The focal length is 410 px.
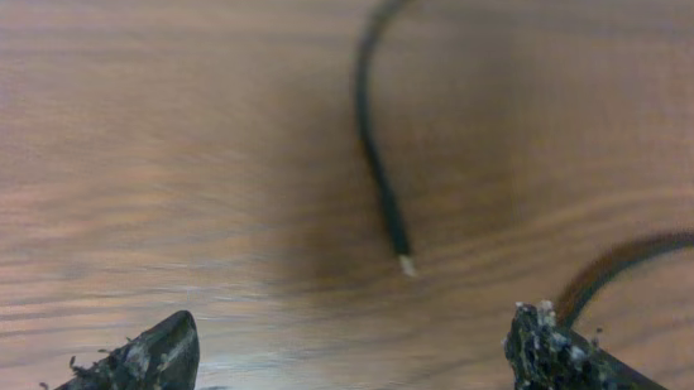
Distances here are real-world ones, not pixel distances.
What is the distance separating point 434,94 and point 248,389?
0.481 feet

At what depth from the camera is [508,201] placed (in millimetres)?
175

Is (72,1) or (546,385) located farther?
(72,1)

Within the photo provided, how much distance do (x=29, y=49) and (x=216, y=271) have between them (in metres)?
0.13

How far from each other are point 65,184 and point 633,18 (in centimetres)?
26.8

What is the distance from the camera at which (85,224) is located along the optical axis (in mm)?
170

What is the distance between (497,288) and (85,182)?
0.18 meters

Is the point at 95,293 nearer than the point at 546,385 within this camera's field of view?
No

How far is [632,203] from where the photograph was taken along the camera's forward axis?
0.18 meters

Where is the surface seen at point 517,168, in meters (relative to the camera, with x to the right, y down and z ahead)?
(0.074, -0.011, 0.178)

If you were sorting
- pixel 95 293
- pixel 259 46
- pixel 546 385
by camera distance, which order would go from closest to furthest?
pixel 546 385 < pixel 95 293 < pixel 259 46

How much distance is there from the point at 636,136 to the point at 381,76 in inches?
4.60

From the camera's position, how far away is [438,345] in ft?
0.54

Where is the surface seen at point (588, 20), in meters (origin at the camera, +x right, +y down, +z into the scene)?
(0.113, -0.082, 0.193)

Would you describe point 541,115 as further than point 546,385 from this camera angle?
Yes

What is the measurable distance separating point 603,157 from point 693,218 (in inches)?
1.79

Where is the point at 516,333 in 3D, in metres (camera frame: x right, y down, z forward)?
(0.039, 0.032, 0.093)

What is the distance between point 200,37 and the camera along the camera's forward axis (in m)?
0.19

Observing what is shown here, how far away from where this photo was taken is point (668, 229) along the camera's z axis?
17.4cm

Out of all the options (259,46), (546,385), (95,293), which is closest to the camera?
(546,385)

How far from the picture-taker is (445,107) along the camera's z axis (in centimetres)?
18.3

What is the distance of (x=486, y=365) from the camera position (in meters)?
0.16

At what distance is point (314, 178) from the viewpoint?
0.577ft
